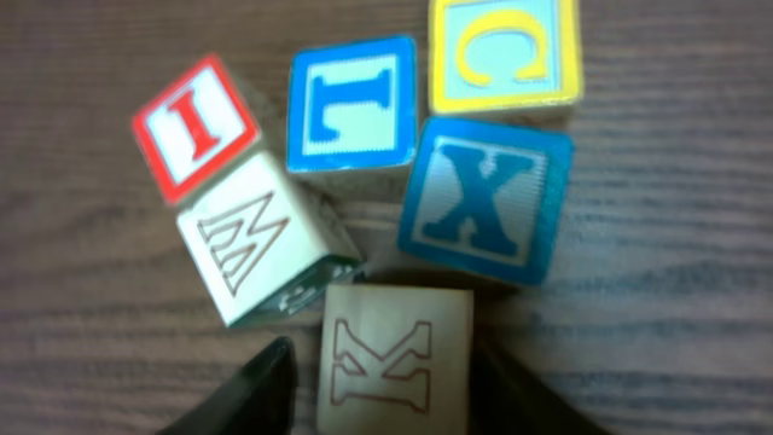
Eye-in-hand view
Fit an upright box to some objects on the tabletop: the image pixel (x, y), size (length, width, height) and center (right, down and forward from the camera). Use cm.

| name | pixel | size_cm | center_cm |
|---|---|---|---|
| white letter block | [256, 241] | [3.1, 3.1, 3.1] | [-2.7, 0.7, 10.2] |

